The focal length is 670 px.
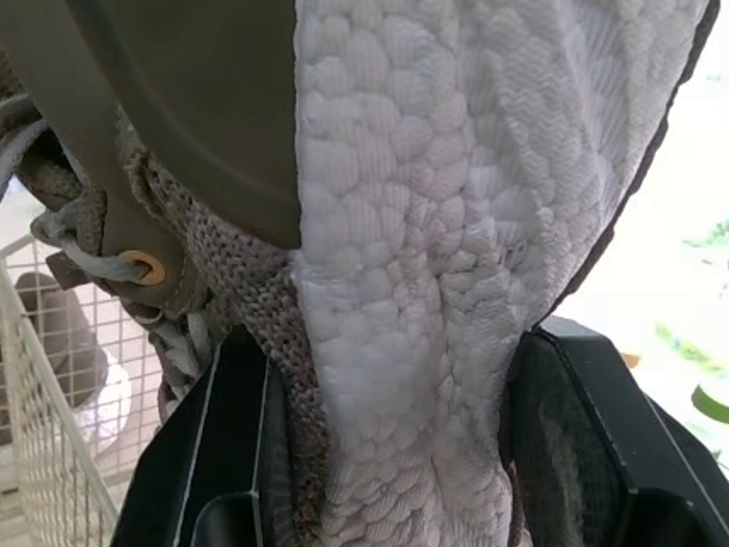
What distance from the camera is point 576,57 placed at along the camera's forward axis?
73 mm

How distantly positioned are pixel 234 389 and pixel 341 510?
0.02 m

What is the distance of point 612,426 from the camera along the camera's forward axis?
0.225 feet

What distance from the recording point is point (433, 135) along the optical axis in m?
0.07

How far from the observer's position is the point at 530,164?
0.247 ft

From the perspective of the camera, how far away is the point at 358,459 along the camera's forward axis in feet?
0.27

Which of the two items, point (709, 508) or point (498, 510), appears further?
point (498, 510)

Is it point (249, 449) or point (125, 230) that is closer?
point (249, 449)

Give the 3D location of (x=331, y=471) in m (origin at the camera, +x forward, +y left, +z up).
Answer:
(0.082, 0.004, -0.025)

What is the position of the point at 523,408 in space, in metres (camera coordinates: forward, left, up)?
(0.088, -0.021, -0.018)

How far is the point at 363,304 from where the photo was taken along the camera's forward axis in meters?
0.07

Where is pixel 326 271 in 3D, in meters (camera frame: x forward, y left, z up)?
(0.071, 0.004, 0.000)

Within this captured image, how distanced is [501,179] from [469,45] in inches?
0.60

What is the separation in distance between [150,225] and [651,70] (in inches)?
2.62

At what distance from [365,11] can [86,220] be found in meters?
0.06

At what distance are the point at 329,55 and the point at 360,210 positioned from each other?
1.5cm

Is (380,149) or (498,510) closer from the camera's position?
(380,149)

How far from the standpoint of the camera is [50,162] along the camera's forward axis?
4.08 inches

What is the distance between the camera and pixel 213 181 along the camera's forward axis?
0.07m

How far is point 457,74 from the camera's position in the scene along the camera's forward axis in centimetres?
6.8
